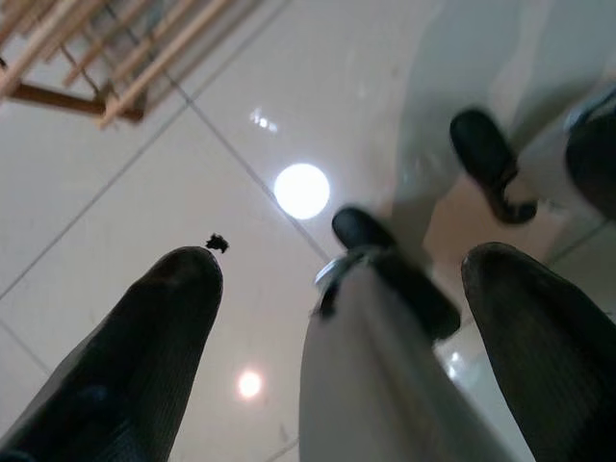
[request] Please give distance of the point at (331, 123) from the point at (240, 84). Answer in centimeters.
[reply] about 16.4 cm
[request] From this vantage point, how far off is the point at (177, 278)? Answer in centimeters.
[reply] about 8.1 cm
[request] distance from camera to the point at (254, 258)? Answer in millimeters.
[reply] about 697 mm
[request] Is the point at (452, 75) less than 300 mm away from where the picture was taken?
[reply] no
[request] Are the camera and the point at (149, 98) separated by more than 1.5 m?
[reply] no
